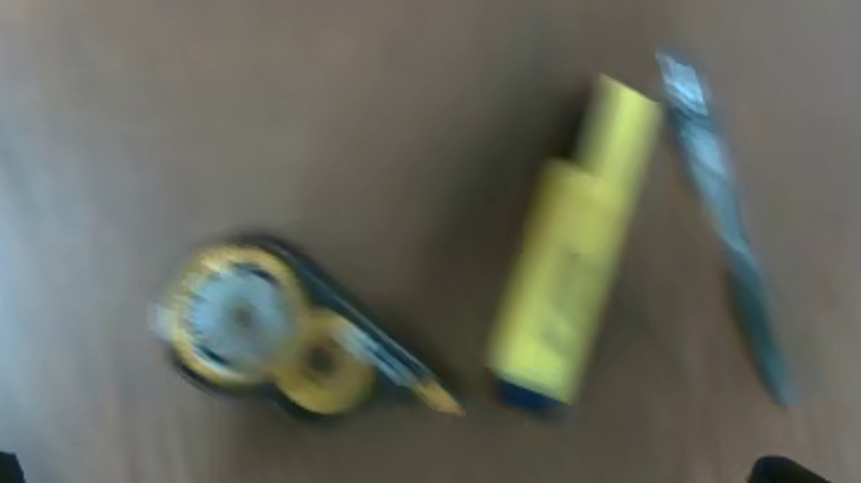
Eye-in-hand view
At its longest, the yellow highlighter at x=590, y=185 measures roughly 116 millimetres.
